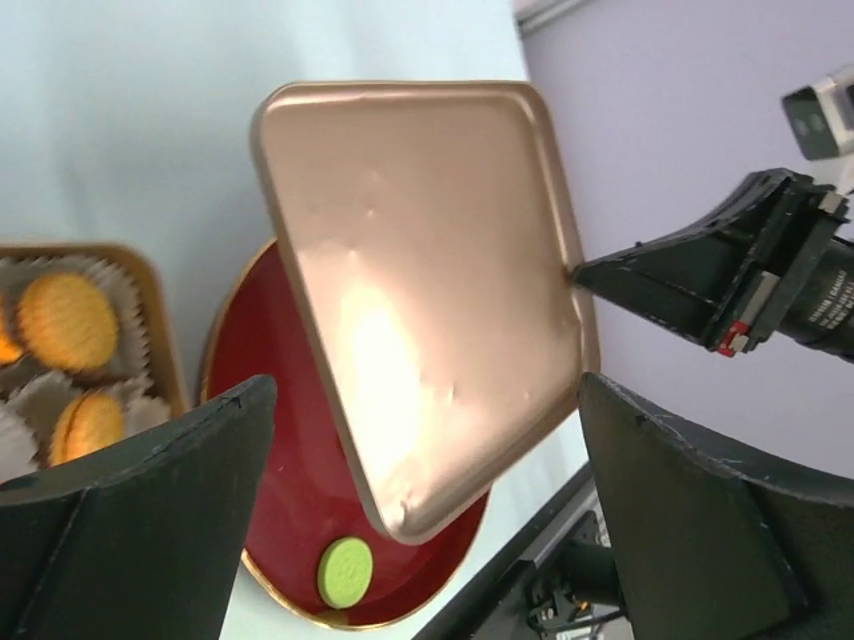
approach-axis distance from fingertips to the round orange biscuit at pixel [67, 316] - 6.8cm.
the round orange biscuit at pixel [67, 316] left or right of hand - Left.
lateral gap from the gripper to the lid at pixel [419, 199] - 0.3cm to the left.
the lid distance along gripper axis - 11.7cm.
